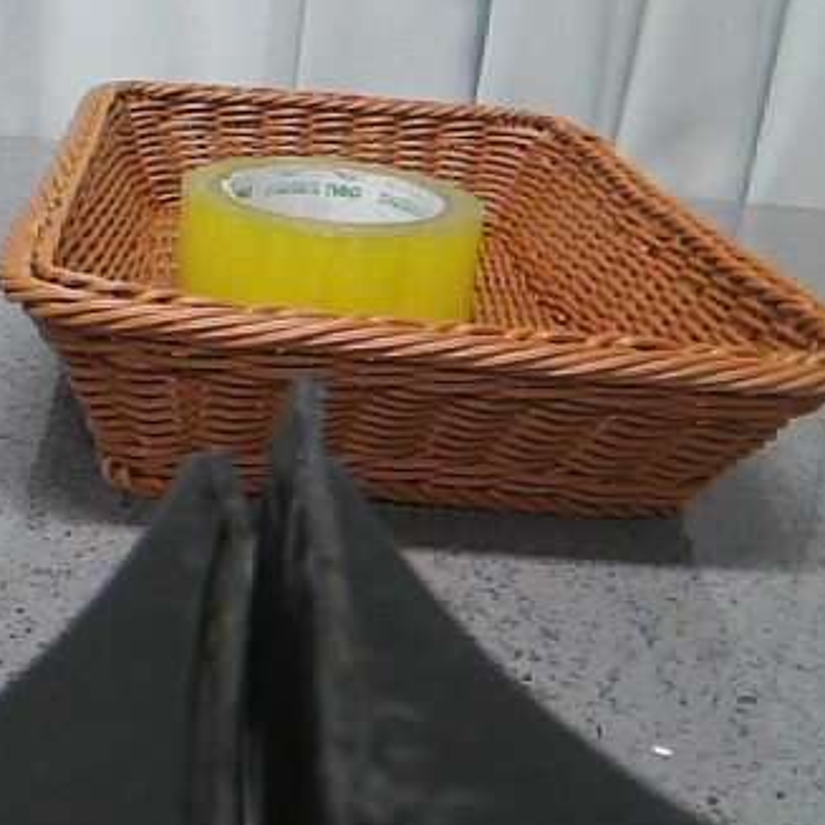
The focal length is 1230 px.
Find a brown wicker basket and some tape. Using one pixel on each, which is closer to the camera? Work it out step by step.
Brown wicker basket: at (634, 354), depth ≈ 31.6 cm
Tape: at (341, 235), depth ≈ 40.2 cm
Depths: 31.6 < 40.2
Closer: brown wicker basket
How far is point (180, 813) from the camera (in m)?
0.062
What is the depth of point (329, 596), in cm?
8.8
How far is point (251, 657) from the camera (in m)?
0.104
